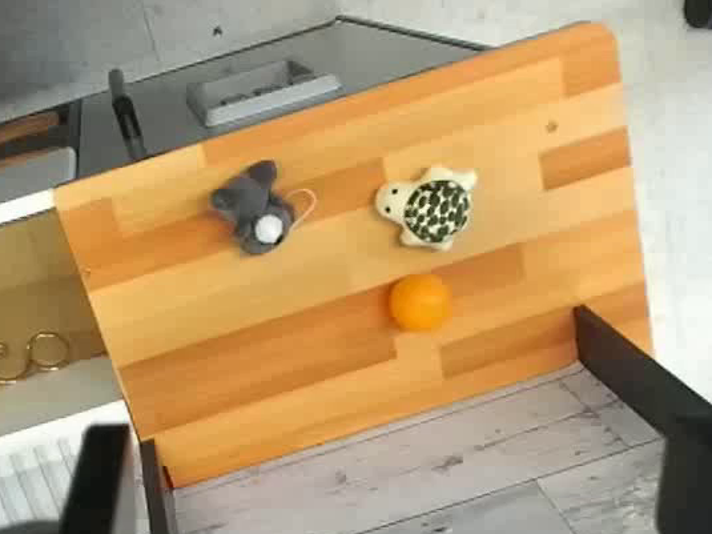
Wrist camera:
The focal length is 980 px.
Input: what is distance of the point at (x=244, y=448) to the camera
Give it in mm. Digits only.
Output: 711
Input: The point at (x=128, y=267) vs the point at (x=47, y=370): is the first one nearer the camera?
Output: Yes.
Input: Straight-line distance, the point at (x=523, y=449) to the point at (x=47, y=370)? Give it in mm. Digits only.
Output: 381
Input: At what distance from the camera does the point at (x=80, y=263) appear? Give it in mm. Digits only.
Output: 644
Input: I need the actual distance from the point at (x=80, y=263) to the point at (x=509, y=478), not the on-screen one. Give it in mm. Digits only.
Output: 315
